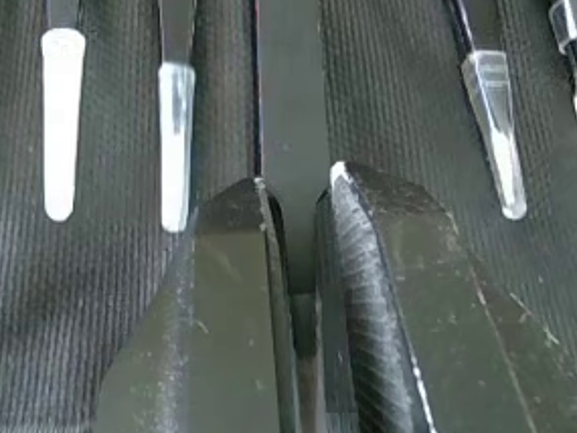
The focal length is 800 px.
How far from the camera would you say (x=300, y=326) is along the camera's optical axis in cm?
9.6

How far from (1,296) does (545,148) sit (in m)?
0.079

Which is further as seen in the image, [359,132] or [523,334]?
[359,132]

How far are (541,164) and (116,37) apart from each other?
0.065 meters

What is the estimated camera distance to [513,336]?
0.068m

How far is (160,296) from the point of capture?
73mm

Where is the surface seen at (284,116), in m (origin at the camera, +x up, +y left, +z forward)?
(0.014, 0.001, 0.110)

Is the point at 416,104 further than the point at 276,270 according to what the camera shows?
Yes

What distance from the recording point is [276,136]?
108mm

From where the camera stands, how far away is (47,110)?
0.106m

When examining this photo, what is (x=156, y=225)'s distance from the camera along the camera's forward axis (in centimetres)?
10.6

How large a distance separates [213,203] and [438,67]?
0.049 meters

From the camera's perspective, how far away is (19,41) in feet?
0.362

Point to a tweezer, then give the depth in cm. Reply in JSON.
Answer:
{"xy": [286, 63], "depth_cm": 11.3}

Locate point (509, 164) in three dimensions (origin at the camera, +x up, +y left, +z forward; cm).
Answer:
(0.8, -3.1, 11.5)

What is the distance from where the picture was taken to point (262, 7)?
11.6 cm
